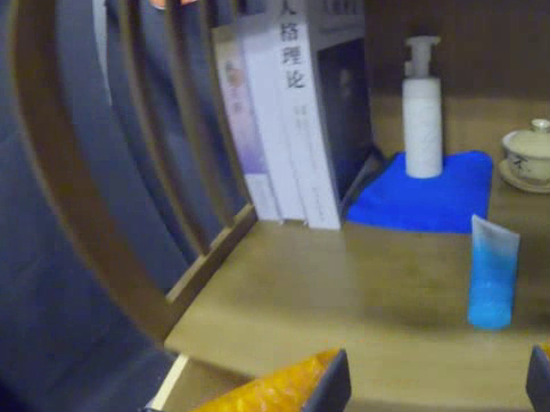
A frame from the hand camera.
**Question:** Point (262, 199): less than 56 centimeters from camera?
**Answer:** yes

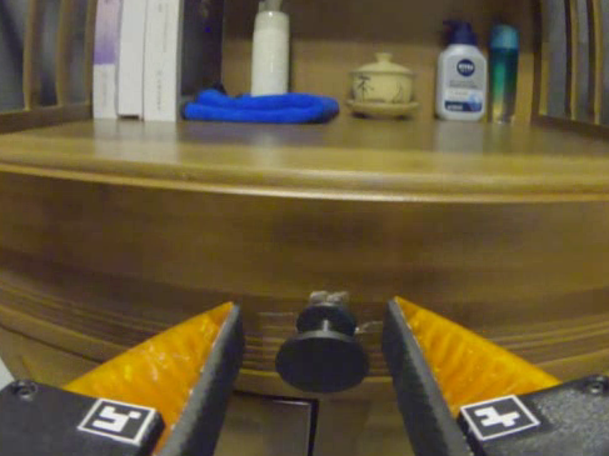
**Question:** Point (469, 183): less than 12 centimeters from camera?
**Answer:** no

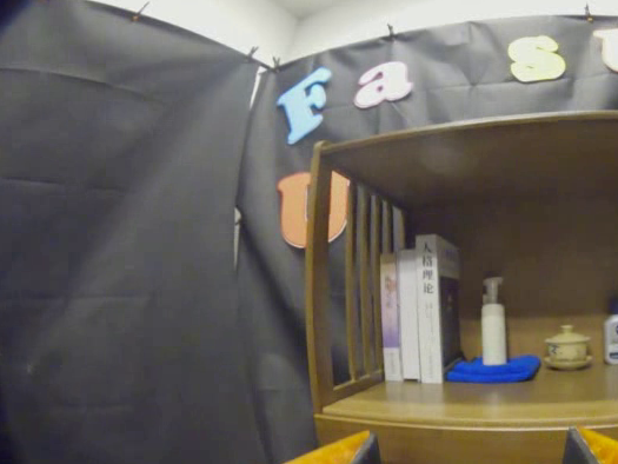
**Question:** Point (522, 319): less than 130 centimeters from camera?
**Answer:** yes

